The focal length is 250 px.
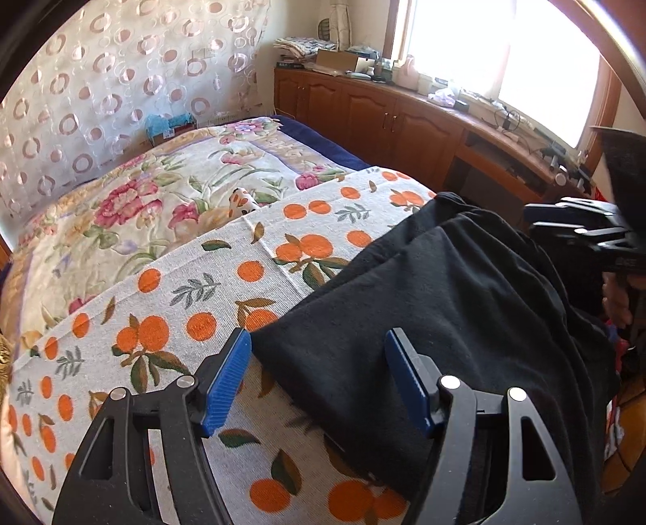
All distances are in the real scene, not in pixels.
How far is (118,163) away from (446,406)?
1.925m

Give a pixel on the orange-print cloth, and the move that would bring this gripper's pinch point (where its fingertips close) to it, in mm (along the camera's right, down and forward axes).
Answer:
[194, 306], offset (-79, -12, 17)

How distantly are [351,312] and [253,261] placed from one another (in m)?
0.081

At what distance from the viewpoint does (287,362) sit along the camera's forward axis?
11.8cm

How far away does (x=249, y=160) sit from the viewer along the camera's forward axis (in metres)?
0.797

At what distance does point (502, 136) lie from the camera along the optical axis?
81.7cm

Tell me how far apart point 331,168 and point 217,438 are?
83.1cm

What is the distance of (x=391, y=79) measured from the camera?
3.879 feet

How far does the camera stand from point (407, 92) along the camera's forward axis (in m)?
1.023

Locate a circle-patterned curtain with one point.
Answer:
(101, 81)

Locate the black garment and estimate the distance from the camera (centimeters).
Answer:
(444, 291), 14.7 centimeters

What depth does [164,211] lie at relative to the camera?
1.961 ft

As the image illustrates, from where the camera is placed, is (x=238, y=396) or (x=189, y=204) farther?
(x=189, y=204)

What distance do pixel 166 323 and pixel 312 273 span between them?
0.345 ft

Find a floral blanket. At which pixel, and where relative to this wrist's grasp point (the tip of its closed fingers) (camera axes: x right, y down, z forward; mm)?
(133, 201), offset (-589, -258, 494)

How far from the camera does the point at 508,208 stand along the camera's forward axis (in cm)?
108.5

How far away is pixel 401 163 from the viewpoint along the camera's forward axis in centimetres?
120.6

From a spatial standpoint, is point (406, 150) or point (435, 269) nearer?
point (435, 269)

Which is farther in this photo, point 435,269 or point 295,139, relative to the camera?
point 295,139

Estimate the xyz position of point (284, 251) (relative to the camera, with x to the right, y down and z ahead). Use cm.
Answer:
(-2.4, -1.5, 18.4)

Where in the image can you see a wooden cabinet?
(384, 113)

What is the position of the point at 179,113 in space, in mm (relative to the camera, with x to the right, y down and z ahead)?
(-935, -1073, 1255)

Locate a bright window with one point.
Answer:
(504,60)
